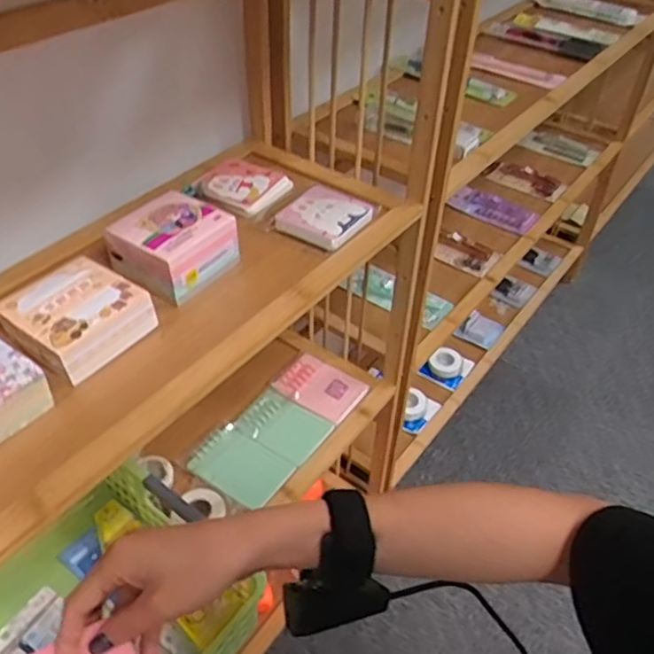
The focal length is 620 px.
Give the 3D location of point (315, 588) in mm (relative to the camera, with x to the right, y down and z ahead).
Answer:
(-8, 178, 420)

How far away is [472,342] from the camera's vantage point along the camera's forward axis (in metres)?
1.31

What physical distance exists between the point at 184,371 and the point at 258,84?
39.7cm

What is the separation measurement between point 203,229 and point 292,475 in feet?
1.05

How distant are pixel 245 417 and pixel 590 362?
100.1cm

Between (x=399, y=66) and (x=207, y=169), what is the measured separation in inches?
16.22

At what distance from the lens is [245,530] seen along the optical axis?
0.39 metres

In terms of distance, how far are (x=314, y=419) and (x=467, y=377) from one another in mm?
541

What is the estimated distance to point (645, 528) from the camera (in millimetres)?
397

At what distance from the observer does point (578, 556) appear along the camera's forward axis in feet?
1.33

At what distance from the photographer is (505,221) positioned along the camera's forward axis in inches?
45.02

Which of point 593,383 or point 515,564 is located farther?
point 593,383

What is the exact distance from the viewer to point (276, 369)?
83.3 centimetres

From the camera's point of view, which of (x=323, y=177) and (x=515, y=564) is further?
(x=323, y=177)

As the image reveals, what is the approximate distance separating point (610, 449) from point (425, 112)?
3.096 feet

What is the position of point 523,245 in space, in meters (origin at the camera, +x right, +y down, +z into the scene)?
(0.346, -0.143, 1.090)

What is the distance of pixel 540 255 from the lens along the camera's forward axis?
152.9 centimetres

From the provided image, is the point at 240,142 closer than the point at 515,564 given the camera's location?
No

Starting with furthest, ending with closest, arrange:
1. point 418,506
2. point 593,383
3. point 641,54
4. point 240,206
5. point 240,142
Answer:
point 593,383 → point 641,54 → point 240,142 → point 240,206 → point 418,506

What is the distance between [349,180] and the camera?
0.65m

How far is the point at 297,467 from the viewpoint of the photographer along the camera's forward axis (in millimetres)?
708

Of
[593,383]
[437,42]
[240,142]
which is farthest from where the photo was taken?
[593,383]

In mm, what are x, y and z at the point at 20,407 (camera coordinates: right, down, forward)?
(-200, 52, 403)
